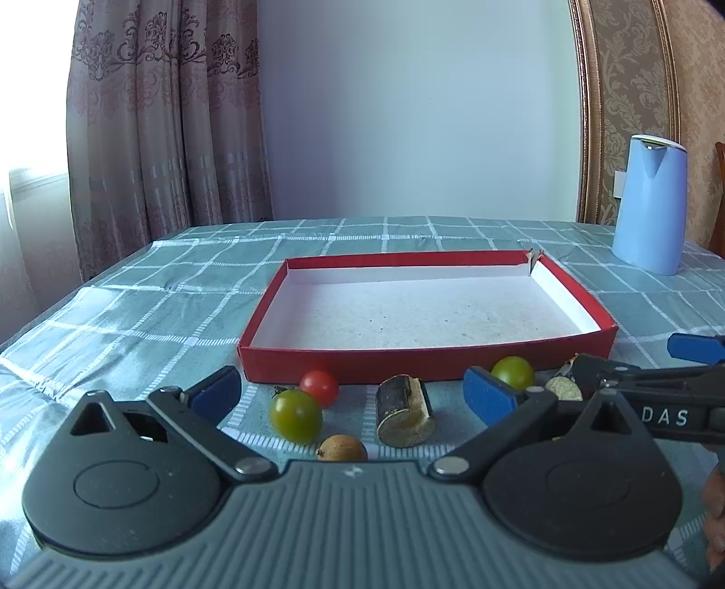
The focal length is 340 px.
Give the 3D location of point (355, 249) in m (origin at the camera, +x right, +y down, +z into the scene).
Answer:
(0.003, -0.059, 0.521)

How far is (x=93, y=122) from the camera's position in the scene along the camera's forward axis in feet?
2.105

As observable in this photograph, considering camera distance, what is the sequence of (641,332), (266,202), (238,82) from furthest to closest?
(266,202), (238,82), (641,332)

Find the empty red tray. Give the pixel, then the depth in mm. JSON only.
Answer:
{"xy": [426, 360], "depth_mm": 230}

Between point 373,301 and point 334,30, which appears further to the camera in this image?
point 334,30

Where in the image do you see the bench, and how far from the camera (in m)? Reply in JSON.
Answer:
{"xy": [136, 317], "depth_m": 0.343}

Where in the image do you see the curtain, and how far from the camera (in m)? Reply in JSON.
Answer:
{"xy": [159, 136], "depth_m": 0.782}

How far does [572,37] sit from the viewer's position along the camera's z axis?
722 millimetres

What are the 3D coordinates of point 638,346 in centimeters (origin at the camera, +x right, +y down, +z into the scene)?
(28.3, 5.9, 24.3)

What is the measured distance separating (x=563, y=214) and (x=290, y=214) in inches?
42.73

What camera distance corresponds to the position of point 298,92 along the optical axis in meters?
1.171

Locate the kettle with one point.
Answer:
(650,204)

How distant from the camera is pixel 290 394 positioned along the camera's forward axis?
193mm

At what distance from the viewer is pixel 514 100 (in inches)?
36.33

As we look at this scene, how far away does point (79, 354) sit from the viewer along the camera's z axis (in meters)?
0.269

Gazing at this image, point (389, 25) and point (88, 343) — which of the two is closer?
point (88, 343)

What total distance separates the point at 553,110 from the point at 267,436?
1.209 metres

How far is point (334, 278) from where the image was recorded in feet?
1.315

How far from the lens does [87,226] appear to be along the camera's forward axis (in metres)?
0.663

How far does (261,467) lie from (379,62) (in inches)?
51.04

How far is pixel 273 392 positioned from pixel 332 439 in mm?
84
